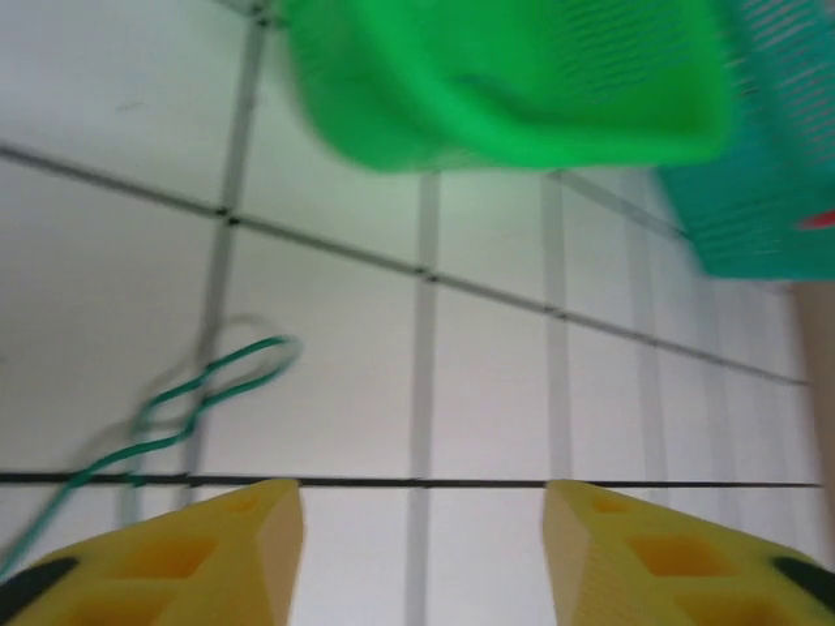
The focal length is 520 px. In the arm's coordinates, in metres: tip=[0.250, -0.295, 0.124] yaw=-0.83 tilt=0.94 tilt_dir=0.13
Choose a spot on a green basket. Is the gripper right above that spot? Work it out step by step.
Green basket: pixel (412, 84)
Where the gripper would land: (217, 479)
Gap right in the picture ≈ 0.013 m
Gap up in the picture ≈ 0.111 m
Picture right, in the arm's axes = (cos(yaw), sin(yaw)) = (cos(-0.83), sin(-0.83)) = (0.675, -0.738)
Picture up, in the arm's axes = (-sin(yaw), cos(yaw)) = (0.738, 0.675)
Move = gap right × picture right + gap up × picture up = 0.013 × (0.675, -0.738) + 0.111 × (0.738, 0.675) = (0.091, 0.065) m
Target = tip + move = (0.250, -0.295) + (0.091, 0.065) = (0.341, -0.230) m
Distance to move = √(0.091² + 0.065²) = 0.112 m
Lined up (within 0.02 m)? 0.112 ≥ 0.02, so no
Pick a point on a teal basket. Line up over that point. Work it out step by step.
Teal basket: pixel (752, 208)
Where the gripper would land: (217, 479)
Gap right in the picture ≈ 0.344 m
Gap up in the picture ≈ 0.184 m
Picture right, in the arm's axes = (cos(yaw), sin(yaw)) = (cos(-0.83), sin(-0.83)) = (0.675, -0.738)
Picture up, in the arm's axes = (-sin(yaw), cos(yaw)) = (0.738, 0.675)
Move = gap right × picture right + gap up × picture up = 0.344 × (0.675, -0.738) + 0.184 × (0.738, 0.675) = (0.368, -0.130) m
Target = tip + move = (0.250, -0.295) + (0.368, -0.130) = (0.618, -0.425) m
Distance to move = √(0.368² + (-0.130)²) = 0.390 m
Lined up to begin with (within 0.02 m)? 0.390 ≥ 0.02, so no
